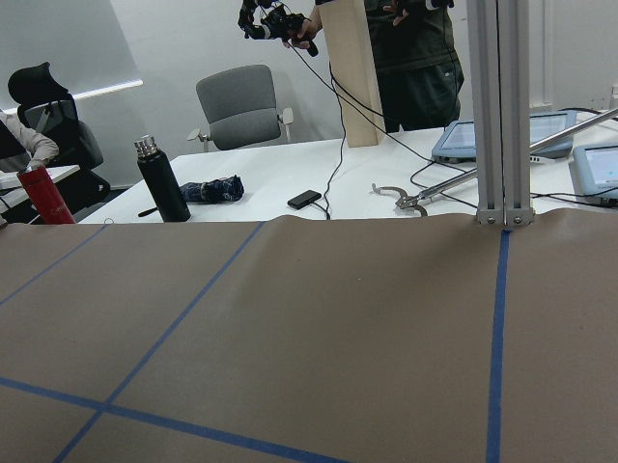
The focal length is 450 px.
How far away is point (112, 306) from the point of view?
0.68 meters

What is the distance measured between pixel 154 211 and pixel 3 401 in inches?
29.51

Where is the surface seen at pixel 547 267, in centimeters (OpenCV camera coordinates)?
(27.5, 4.4, 51.3)

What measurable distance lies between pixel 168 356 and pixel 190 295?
0.12 m

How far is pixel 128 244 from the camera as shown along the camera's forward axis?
2.823ft

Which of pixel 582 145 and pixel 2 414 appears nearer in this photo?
pixel 2 414

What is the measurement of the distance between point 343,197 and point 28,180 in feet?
2.47

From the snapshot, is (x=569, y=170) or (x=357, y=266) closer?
(x=357, y=266)

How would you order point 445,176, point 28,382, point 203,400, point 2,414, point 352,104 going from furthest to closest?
point 352,104 > point 445,176 > point 28,382 > point 2,414 > point 203,400

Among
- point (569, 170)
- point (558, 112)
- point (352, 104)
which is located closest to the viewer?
point (569, 170)

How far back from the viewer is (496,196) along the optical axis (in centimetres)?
58.5

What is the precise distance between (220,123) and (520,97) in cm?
220.3

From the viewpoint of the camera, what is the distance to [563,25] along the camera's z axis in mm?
2001

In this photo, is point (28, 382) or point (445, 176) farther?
point (445, 176)

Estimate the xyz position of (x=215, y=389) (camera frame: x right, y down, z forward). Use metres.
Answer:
(-0.100, 0.172, 0.479)

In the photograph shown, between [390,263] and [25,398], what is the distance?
48.8 centimetres

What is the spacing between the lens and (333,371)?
459 mm

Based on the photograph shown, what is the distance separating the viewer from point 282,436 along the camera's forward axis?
1.338 feet

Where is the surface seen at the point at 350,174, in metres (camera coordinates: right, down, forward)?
(0.106, -0.145, 1.155)

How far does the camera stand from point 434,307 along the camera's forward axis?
0.51m

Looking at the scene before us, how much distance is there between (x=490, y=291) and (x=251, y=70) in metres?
2.23

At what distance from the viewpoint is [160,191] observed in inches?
43.14

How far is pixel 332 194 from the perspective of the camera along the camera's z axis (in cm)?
107.6
